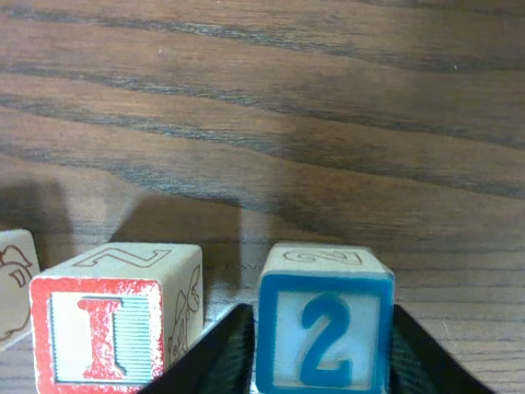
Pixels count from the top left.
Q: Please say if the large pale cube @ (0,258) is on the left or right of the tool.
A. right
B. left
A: B
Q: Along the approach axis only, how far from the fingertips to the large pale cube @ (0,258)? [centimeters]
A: 0.8 centimeters
